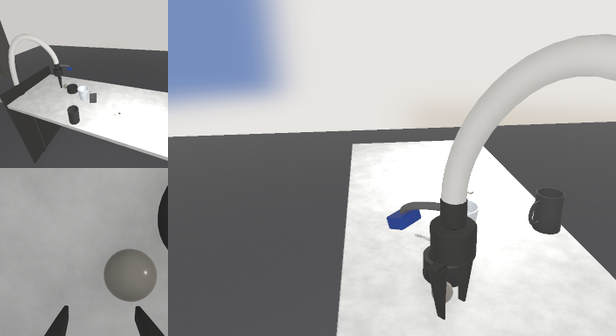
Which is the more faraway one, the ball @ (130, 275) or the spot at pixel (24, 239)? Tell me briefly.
I think the spot at pixel (24, 239).
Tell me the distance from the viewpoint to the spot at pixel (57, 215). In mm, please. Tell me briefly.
Around 159 mm.
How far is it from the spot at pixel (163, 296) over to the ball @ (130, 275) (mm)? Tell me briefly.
74 mm
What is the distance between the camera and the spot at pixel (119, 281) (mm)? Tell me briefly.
134 mm or so.
